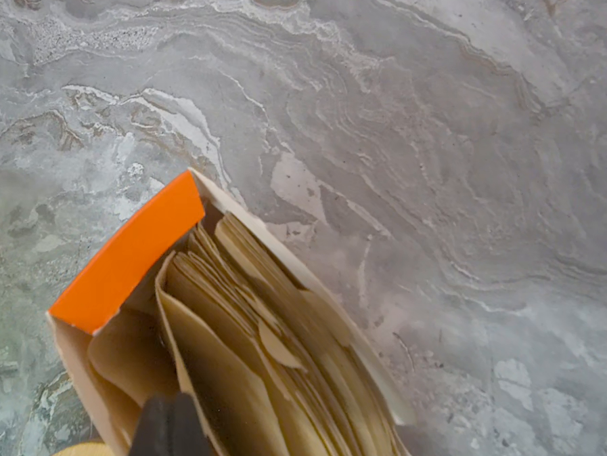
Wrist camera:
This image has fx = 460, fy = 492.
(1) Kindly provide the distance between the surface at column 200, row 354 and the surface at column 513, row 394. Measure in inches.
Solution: 5.5 in
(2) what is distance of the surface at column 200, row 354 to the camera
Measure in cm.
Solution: 12.8 cm
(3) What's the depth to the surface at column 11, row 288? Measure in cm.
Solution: 23.0 cm
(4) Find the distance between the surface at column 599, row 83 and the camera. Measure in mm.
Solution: 239 mm
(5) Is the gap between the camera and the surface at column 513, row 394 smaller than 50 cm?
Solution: yes
